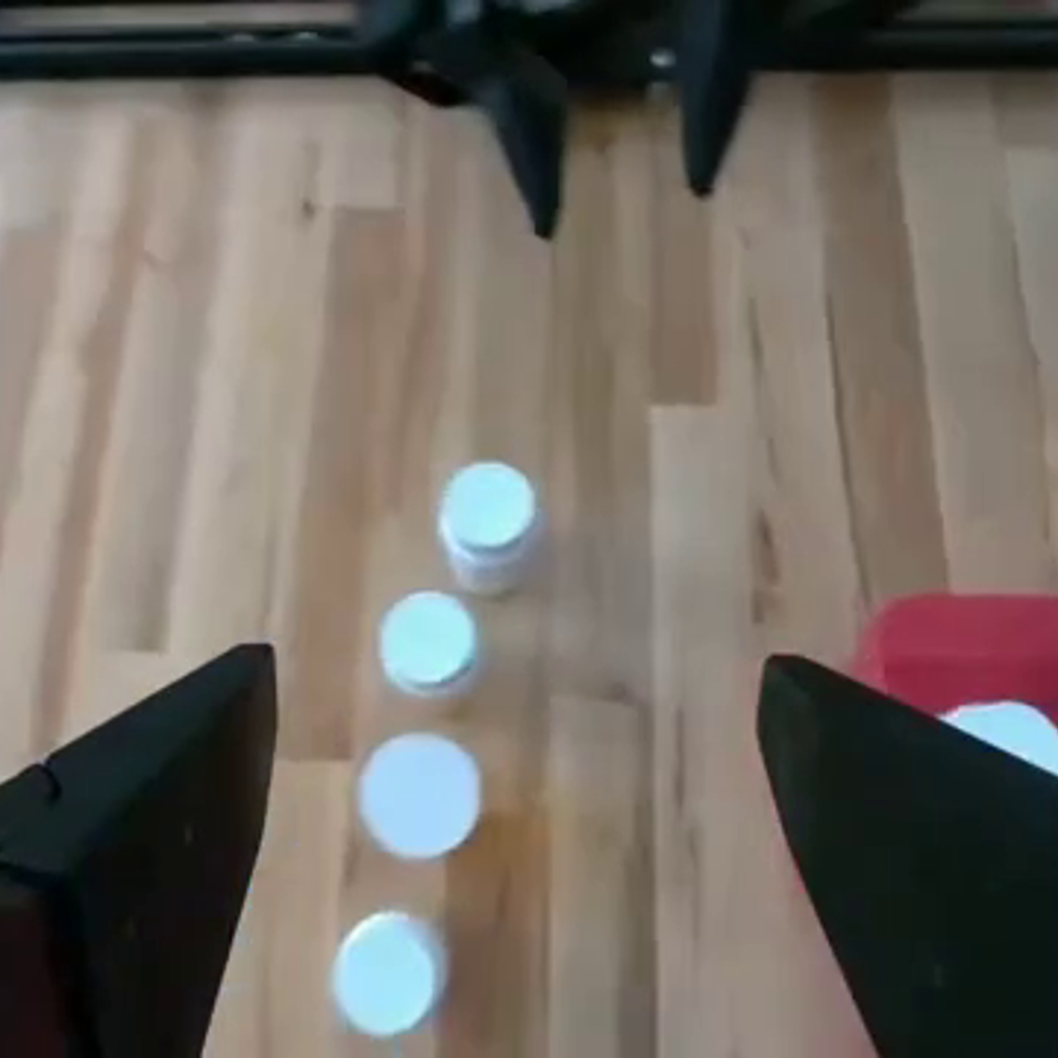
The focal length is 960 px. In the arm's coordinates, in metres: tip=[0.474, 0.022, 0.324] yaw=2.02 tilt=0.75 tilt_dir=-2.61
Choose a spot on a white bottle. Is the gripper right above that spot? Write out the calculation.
White bottle: at (489, 524)
Spot straight below the gripper: (539, 875)
Gap right in the picture ≈ -0.013 m
Gap up in the picture ≈ 0.126 m
Picture right, in the arm's axes = (cos(yaw), sin(yaw)) = (cos(2.02), sin(2.02)) = (-0.434, 0.901)
Picture up, in the arm's axes = (-sin(yaw), cos(yaw)) = (-0.901, -0.434)
Move = gap right · picture right + gap up · picture up = -0.013 · (-0.434, 0.901) + 0.126 · (-0.901, -0.434) = (-0.108, -0.066) m
Target = tip + move = (0.474, 0.022) + (-0.108, -0.066) = (0.366, -0.044) m
Length of the move = √((-0.108)² + (-0.066)²) = 0.127 m
Lined up (within 0.02 m)? 0.127 ≥ 0.02, so no
